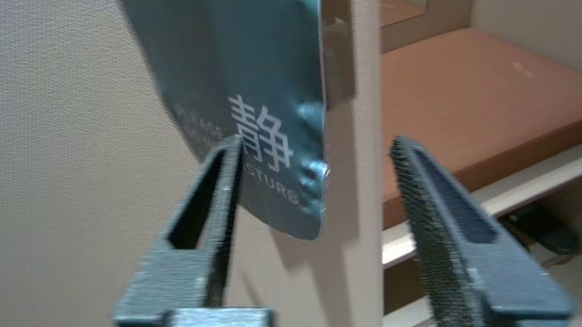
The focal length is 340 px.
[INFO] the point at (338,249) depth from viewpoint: 34.2 cm.
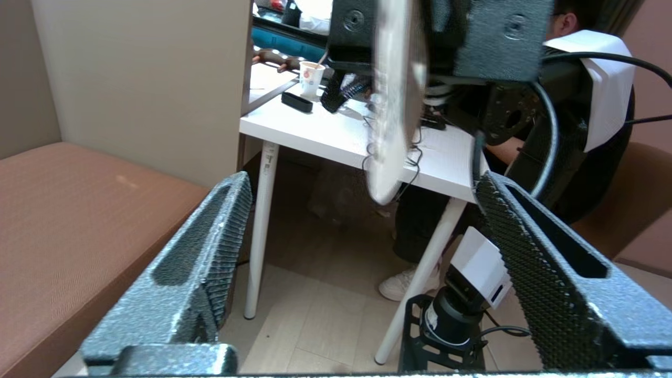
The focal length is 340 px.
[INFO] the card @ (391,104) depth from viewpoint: 9.9 cm.
